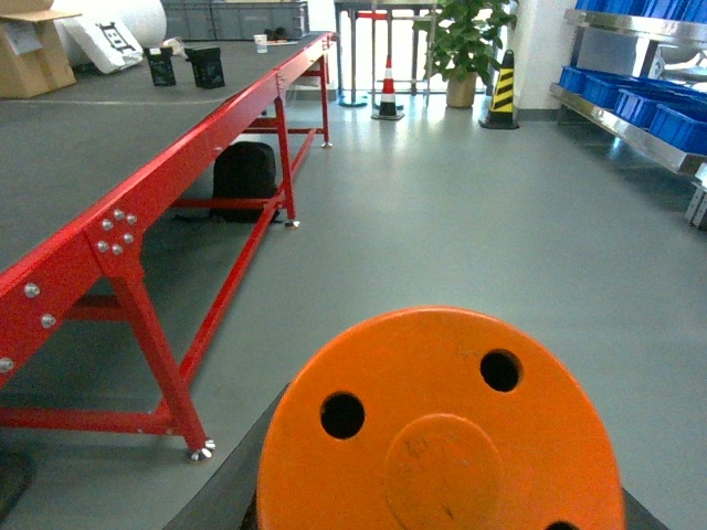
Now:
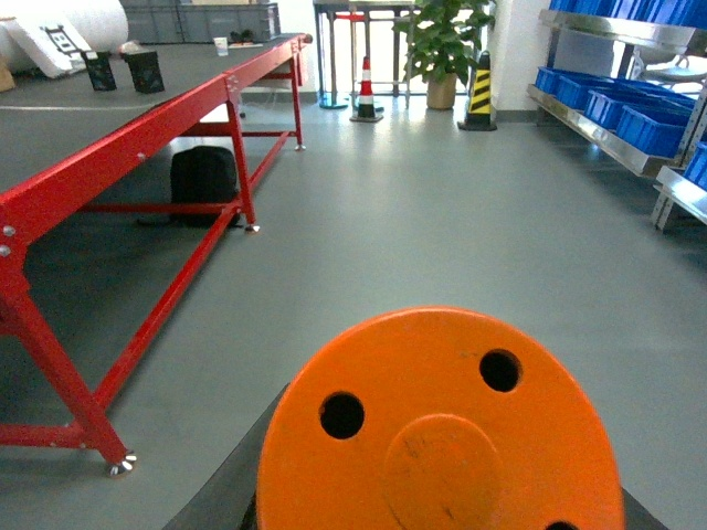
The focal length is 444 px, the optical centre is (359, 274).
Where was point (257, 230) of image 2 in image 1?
[297, 225]
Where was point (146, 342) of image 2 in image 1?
[211, 333]
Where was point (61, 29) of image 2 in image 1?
[113, 25]
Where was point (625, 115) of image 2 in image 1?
[660, 113]
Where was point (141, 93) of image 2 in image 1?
[203, 88]
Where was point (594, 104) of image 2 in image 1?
[625, 103]
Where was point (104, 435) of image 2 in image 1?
[189, 422]
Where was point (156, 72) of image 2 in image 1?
[218, 68]
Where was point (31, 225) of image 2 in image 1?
[144, 215]
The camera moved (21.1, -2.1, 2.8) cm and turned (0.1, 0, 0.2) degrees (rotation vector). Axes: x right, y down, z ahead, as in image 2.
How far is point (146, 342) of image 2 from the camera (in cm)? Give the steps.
Match in image 1: (211, 333)
Lens distortion: small
Corrected for the turn = (211, 333) rotated by (-0.1, 0, -0.2) degrees = (211, 334)
Shift in x = 211 − 146 = 65 px
Pixels from centre = 211 − 359 = -148 px
Depth = (focal length × move right − pixels from centre × move ahead) ÷ shift = (444 × 21.1 − (-148) × 2.8) ÷ 65 = (9368.4 − (-414.4)) ÷ 65 = 9782.8 ÷ 65 = 150.5 cm
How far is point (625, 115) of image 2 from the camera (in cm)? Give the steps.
Match in image 1: (660, 113)
Lens distortion: small
Corrected for the turn = (660, 113) rotated by (-0.1, 0, -0.2) degrees = (659, 113)
Shift in x = 659 − 625 = 34 px
Pixels from centre = 659 − 359 = 300 px
Depth = (focal length × move right − pixels from centre × move ahead) ÷ shift = (444 × 21.1 − 300 × 2.8) ÷ 34 = (9368.4 − 840) ÷ 34 = 8528.4 ÷ 34 = 250.8 cm
